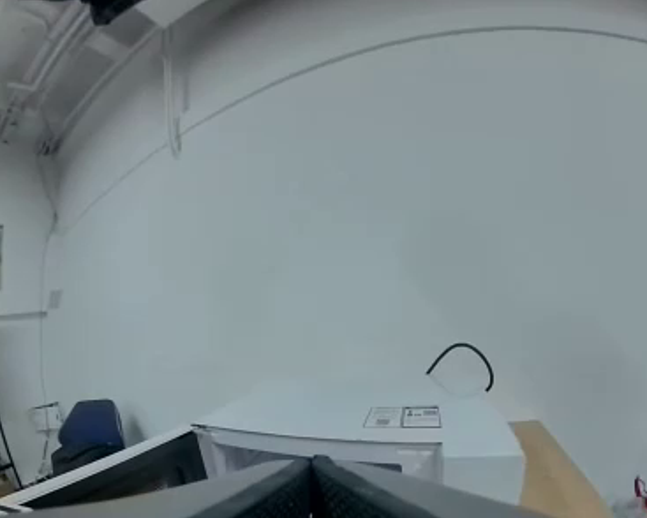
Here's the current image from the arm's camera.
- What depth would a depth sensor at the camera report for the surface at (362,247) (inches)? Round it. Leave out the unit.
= 32
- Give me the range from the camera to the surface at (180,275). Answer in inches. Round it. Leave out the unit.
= 41
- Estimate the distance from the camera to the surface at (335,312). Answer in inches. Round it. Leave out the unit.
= 32
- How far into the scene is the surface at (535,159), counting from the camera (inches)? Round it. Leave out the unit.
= 27
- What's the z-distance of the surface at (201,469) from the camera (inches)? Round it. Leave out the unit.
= 11
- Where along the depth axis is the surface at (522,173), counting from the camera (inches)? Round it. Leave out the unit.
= 27
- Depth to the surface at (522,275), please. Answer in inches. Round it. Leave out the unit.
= 25
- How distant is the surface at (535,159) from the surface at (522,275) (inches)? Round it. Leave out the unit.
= 14
